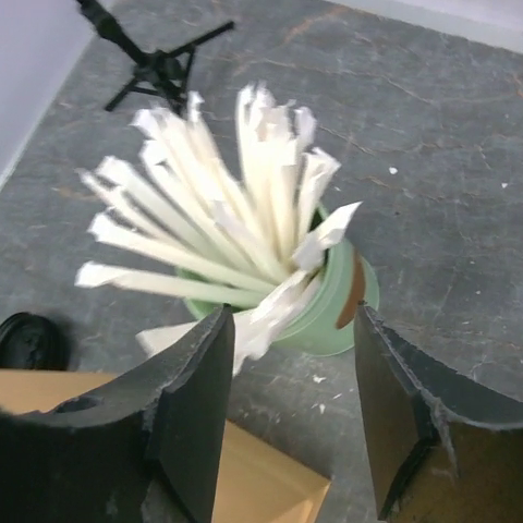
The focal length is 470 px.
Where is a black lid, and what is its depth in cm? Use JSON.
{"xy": [26, 345], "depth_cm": 50.3}
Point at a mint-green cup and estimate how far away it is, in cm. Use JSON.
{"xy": [318, 331], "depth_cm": 32.0}
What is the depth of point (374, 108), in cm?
46.6
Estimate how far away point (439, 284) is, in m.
0.404
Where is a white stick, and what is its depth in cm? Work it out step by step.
Location: (109, 233)
Opposite edges: (91, 223), (254, 290)
Size in pixels = √((254 − 91)² + (290 − 223)²) = 176 px
Physical size ≈ 10.3 cm
Depth = focal length × physical size / size in pixels = 470 × 10.3 / 176 = 27.5 cm
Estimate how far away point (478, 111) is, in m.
0.431
